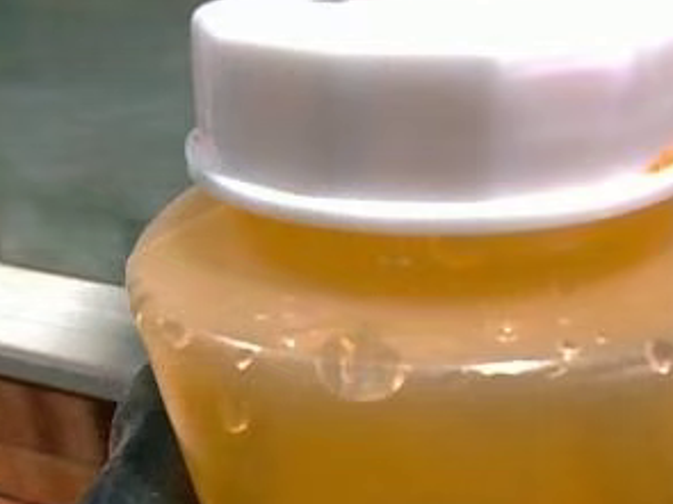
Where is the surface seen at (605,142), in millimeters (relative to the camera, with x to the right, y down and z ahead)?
(17, -7, 58)

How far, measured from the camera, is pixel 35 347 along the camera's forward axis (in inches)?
23.19

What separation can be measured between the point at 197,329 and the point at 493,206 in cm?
2.0

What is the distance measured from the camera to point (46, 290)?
635mm

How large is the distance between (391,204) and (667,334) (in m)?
0.02

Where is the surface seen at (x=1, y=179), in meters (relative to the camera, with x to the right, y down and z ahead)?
(-0.222, -0.047, 0.629)

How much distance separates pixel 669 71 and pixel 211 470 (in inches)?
1.56

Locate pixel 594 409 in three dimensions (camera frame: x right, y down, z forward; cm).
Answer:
(1.5, 0.9, 5.4)

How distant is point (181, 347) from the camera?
0.06 metres

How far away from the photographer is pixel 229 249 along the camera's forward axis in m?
0.07

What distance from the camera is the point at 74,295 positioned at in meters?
0.63

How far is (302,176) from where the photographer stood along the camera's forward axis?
0.200 feet

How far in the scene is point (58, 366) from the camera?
1.906 feet

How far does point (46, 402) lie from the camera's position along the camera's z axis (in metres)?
0.63

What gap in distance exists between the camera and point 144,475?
6.5cm

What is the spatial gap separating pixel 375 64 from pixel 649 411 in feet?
0.09

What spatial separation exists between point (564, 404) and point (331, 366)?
14 millimetres
